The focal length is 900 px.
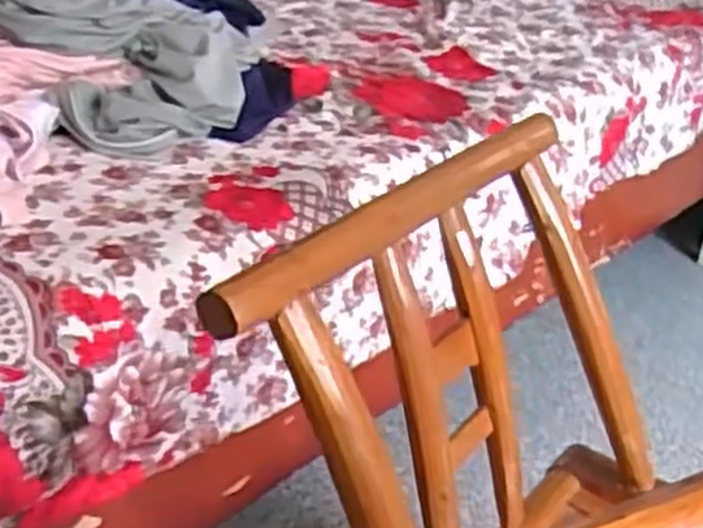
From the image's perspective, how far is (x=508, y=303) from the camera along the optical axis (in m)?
1.260

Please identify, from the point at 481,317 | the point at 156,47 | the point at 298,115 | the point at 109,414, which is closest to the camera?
the point at 481,317

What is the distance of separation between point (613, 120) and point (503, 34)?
239 mm

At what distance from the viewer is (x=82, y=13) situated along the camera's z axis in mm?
958

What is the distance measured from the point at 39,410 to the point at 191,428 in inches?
7.21

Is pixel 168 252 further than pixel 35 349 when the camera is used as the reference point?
Yes

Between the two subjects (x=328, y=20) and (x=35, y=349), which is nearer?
(x=35, y=349)

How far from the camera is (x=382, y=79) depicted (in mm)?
1198

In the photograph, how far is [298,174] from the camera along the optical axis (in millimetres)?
936

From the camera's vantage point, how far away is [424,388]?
0.644m

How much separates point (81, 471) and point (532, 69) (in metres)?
0.844

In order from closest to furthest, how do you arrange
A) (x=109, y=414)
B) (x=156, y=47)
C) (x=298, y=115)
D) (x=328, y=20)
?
(x=109, y=414) → (x=156, y=47) → (x=298, y=115) → (x=328, y=20)

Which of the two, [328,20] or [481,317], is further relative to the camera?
[328,20]

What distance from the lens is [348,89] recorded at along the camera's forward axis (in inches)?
45.72

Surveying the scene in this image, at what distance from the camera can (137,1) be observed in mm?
1001

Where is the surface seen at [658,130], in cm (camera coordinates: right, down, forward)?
(47.9, -20.6, 137.8)

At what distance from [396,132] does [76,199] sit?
1.238 ft

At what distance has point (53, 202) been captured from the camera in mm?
844

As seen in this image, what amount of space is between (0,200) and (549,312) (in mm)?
956

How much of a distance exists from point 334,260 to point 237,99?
474 mm

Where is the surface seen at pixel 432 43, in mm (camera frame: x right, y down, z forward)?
(120, -319, 1315)

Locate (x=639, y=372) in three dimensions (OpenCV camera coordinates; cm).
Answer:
(46.4, 17.5, 140.5)

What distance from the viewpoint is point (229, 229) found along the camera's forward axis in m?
0.831
